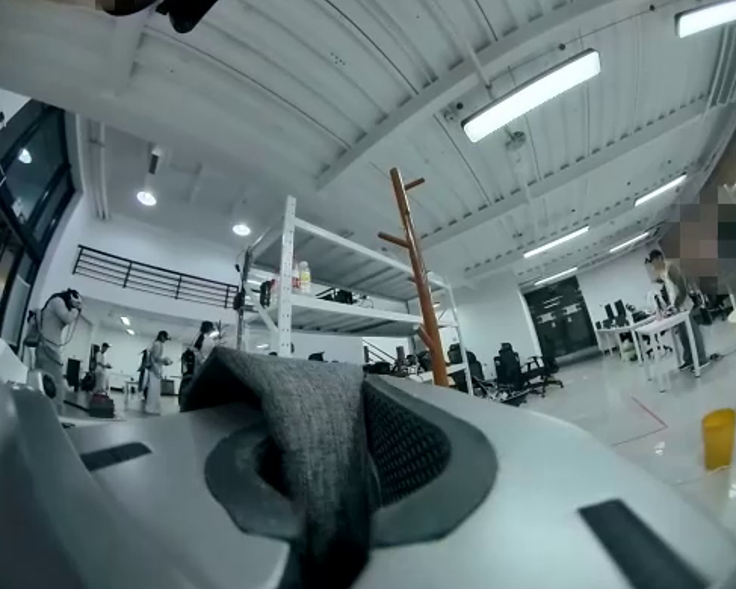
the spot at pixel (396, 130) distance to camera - 144 cm
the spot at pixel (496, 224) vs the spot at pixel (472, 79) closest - the spot at pixel (472, 79)
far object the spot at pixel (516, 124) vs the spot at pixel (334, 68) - the spot at pixel (516, 124)
